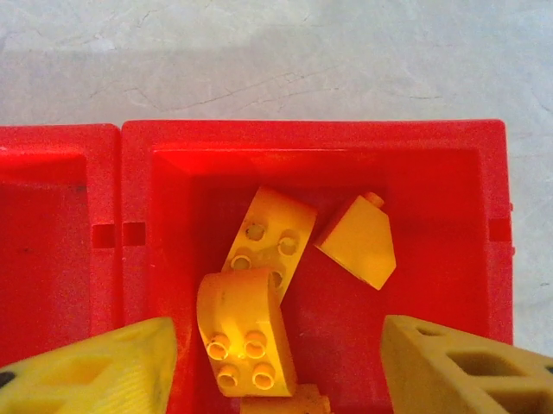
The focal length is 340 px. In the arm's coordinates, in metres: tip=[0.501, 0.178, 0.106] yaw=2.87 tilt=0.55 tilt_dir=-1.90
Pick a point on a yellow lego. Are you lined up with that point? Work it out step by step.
Yellow lego: pixel (240, 323)
Going straight down, the gripper lands at: (273, 302)
Error right in the image ≈ -0.014 m
Error up in the image ≈ -0.008 m
Image right, in the arm's axes = (cos(yaw), sin(yaw)) = (cos(2.87), sin(2.87)) = (-0.963, 0.268)
Image up, in the arm's axes = (-sin(yaw), cos(yaw)) = (-0.268, -0.963)
Move = error right · image right + error up · image up = -0.014 · (-0.963, 0.268) + (-0.008) · (-0.268, -0.963) = (0.016, 0.004) m
Goal = tip + move = (0.501, 0.178) + (0.016, 0.004) = (0.517, 0.182) m
Length of the move = √(0.016² + 0.004²) = 0.016 m
Lined up (within 0.02 m)? 0.016 < 0.02, so yes
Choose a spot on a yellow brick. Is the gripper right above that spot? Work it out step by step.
Yellow brick: pixel (356, 241)
Going straight down, the gripper lands at: (273, 302)
Error right in the image ≈ 0.035 m
Error up in the image ≈ 0.025 m
Image right, in the arm's axes = (cos(yaw), sin(yaw)) = (cos(2.87), sin(2.87)) = (-0.963, 0.268)
Image up, in the arm's axes = (-sin(yaw), cos(yaw)) = (-0.268, -0.963)
Move = error right · image right + error up · image up = 0.035 · (-0.963, 0.268) + 0.025 · (-0.268, -0.963) = (-0.040, -0.015) m
Goal = tip + move = (0.501, 0.178) + (-0.040, -0.015) = (0.461, 0.163) m
Length of the move = √((-0.040)² + (-0.015)²) = 0.043 m
Lined up (within 0.02 m)? 0.043 ≥ 0.02, so no
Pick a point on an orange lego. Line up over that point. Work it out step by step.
Orange lego: pixel (309, 394)
Going straight down, the gripper lands at: (273, 302)
Error right in the image ≈ 0.017 m
Error up in the image ≈ -0.046 m
Image right, in the arm's axes = (cos(yaw), sin(yaw)) = (cos(2.87), sin(2.87)) = (-0.963, 0.268)
Image up, in the arm's axes = (-sin(yaw), cos(yaw)) = (-0.268, -0.963)
Move = error right · image right + error up · image up = 0.017 · (-0.963, 0.268) + (-0.046) · (-0.268, -0.963) = (-0.004, 0.049) m
Goal = tip + move = (0.501, 0.178) + (-0.004, 0.049) = (0.497, 0.227) m
Length of the move = √((-0.004)² + 0.049²) = 0.049 m
Already lined up (within 0.02 m)? 0.049 ≥ 0.02, so no
